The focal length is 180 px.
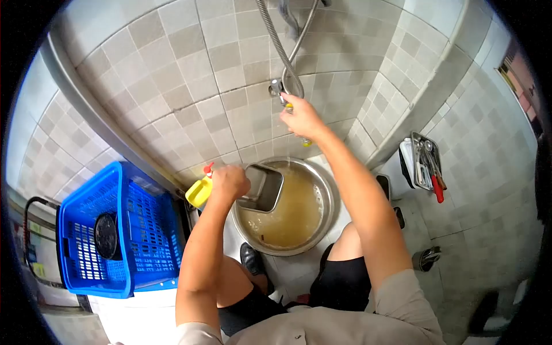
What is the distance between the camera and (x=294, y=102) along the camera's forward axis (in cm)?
37.6

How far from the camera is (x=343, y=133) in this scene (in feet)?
2.855

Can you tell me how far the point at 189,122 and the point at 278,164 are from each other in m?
0.491

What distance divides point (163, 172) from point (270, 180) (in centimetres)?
44.2

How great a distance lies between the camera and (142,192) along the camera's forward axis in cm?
56.4

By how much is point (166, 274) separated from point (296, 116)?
28.72 inches

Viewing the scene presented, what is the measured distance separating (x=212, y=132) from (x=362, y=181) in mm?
494

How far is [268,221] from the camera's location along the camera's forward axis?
2.622 ft

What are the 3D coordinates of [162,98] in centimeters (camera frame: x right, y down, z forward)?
(-30.3, -21.2, 35.4)

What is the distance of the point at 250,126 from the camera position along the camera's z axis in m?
0.609

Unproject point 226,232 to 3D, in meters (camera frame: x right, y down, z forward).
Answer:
(-0.264, 0.271, 0.854)

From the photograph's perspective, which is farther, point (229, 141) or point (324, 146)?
point (229, 141)

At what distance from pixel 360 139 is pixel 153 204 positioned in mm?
1031

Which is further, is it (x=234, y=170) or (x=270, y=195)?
(x=270, y=195)

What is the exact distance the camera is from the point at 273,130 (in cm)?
67.4

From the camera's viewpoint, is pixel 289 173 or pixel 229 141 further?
pixel 289 173

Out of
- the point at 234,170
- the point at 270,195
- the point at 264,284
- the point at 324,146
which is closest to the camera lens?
the point at 324,146

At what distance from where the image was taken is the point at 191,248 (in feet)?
0.999

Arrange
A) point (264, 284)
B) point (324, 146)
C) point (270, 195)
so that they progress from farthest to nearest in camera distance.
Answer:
1. point (264, 284)
2. point (270, 195)
3. point (324, 146)

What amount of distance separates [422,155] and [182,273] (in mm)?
1027

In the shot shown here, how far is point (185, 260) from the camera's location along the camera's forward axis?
0.978 feet

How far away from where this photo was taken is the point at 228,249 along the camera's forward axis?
0.808 m

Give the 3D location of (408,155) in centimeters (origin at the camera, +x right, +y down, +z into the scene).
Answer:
(60.8, -11.2, 65.9)
